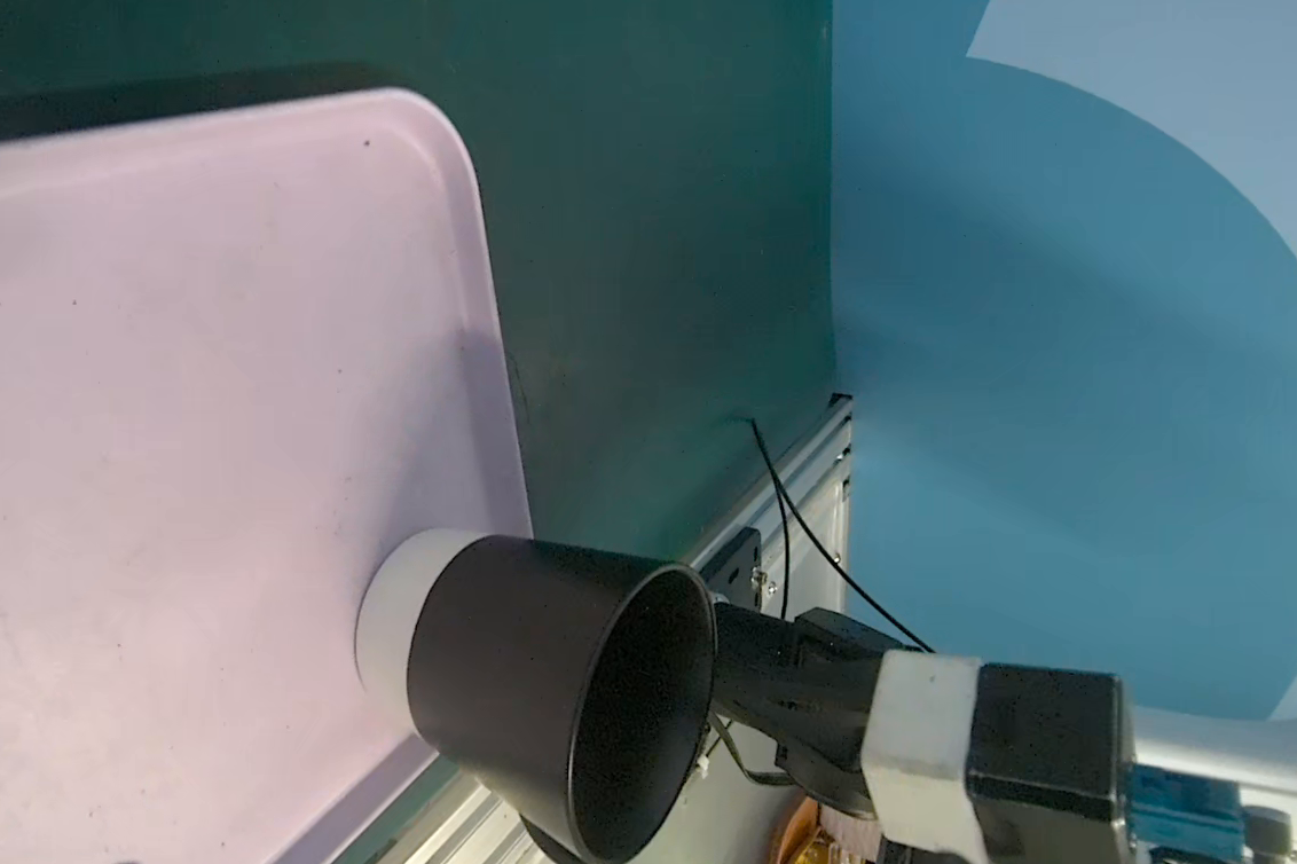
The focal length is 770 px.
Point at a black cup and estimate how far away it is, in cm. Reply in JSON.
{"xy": [537, 652], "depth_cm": 22.8}
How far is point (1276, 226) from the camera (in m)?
0.47
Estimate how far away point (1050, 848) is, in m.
0.16
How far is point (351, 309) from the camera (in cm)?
25.1
